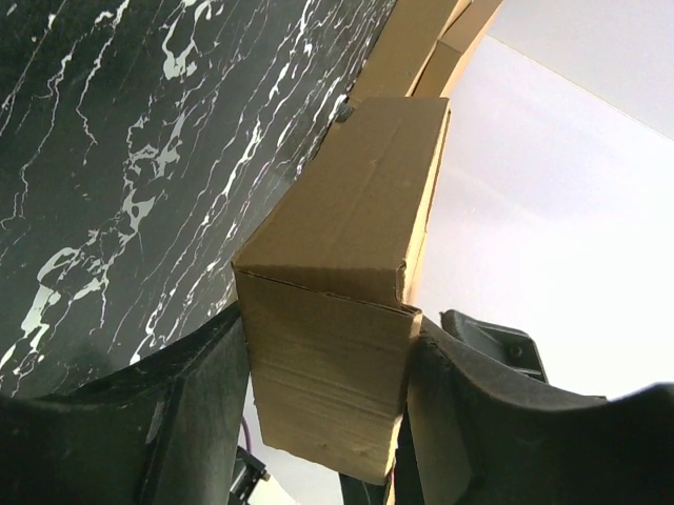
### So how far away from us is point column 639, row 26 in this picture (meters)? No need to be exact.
0.55 m

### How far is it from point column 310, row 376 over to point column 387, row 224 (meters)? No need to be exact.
0.05 m

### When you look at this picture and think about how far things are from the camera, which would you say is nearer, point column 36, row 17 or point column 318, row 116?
point column 36, row 17

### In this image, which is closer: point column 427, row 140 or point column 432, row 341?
point column 432, row 341

